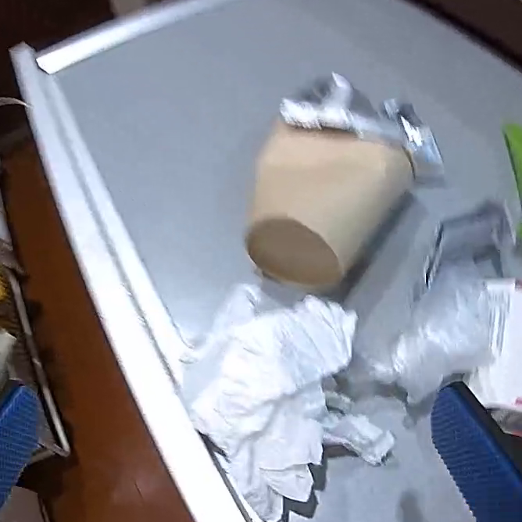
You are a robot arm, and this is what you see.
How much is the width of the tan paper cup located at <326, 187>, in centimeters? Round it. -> 6 centimeters
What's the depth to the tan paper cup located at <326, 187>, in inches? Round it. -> 9 inches
